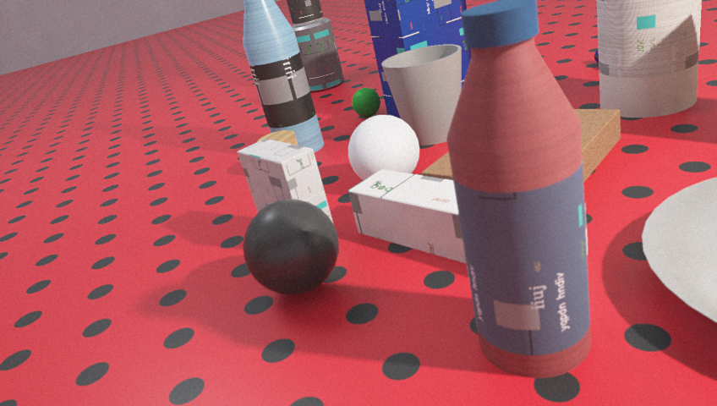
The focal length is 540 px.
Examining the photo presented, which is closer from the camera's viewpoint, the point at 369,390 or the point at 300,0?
the point at 369,390

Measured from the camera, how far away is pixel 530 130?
0.714ft

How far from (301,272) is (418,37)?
37.7 centimetres

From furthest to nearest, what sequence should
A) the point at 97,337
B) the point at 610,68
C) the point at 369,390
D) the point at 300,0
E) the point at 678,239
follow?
the point at 300,0 > the point at 610,68 > the point at 97,337 > the point at 678,239 > the point at 369,390

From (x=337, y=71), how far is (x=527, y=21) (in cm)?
73.7

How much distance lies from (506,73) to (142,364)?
28.8cm

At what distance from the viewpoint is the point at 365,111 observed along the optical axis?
0.716 m

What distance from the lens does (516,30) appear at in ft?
0.693

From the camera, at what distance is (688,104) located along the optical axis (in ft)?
1.715

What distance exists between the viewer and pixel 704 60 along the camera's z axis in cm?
63.7

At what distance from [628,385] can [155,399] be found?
257 mm

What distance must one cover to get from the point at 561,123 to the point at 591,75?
1.705 feet

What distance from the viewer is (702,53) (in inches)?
26.01

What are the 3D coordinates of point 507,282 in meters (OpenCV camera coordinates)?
(0.069, 0.037, 0.250)

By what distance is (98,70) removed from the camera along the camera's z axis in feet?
6.705

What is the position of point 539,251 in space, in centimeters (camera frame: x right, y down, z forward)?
(8.0, 2.1, 23.8)

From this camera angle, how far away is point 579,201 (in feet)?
0.784

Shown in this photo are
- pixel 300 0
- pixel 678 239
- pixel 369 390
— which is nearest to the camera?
pixel 369 390

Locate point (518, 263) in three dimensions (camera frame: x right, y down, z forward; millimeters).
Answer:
(72, 27, 242)

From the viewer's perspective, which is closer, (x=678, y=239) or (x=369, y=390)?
(x=369, y=390)

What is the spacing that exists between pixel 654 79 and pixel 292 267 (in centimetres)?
39.1

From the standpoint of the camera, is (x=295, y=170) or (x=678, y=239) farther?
(x=295, y=170)

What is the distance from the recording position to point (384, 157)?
477mm
